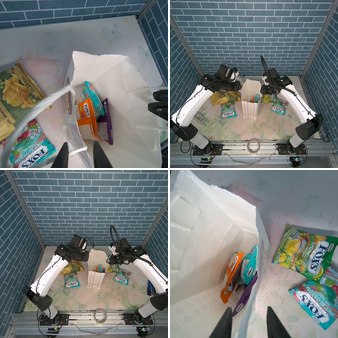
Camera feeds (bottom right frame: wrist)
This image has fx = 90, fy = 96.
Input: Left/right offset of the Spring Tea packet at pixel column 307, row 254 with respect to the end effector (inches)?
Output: Looks like 7 in right.
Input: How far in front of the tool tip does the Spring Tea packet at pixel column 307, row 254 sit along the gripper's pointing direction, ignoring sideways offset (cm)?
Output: 20 cm along the approach axis.
